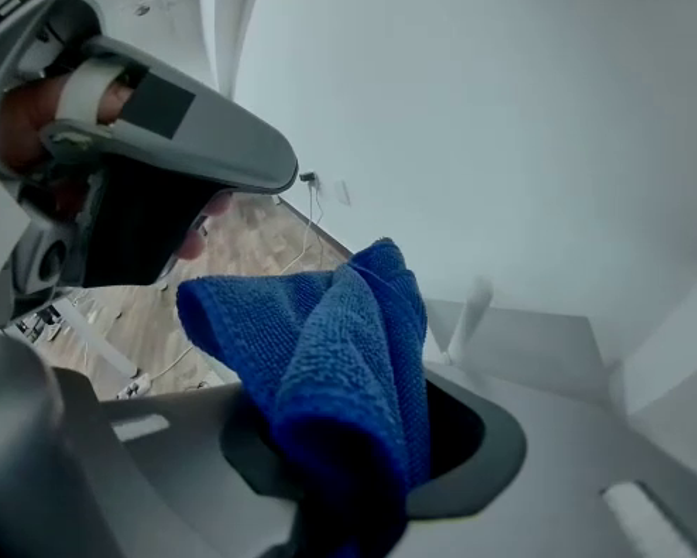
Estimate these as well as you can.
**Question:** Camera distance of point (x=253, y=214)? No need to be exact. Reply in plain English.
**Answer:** Measured from the camera, point (x=253, y=214) is 193cm away.

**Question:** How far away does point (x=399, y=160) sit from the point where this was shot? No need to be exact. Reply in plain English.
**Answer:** From where the picture was taken, point (x=399, y=160) is about 39cm away.

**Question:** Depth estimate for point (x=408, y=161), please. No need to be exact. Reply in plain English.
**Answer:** From where the picture was taken, point (x=408, y=161) is about 37cm away.

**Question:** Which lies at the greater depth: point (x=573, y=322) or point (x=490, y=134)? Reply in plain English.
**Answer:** Of the two, point (x=573, y=322) and point (x=490, y=134), the farther is point (x=490, y=134).

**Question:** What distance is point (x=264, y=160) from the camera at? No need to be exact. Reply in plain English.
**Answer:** Seen from the camera, point (x=264, y=160) lies at a depth of 8cm.

